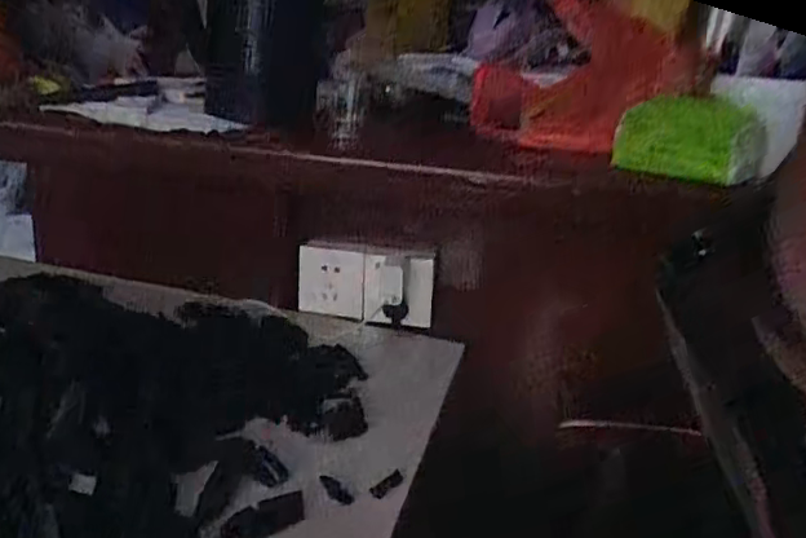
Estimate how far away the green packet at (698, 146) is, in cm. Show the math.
Edges: (618, 124), (765, 148)
True size ≈ 15.1 cm
Size in pixels = sqrt((765 - 618)^2 + (148 - 124)^2) = 149 px
Focal length ≈ 730 px
Depth = focal length * true size / size in pixels = 730 * 15.1 / 149 = 74.0 cm
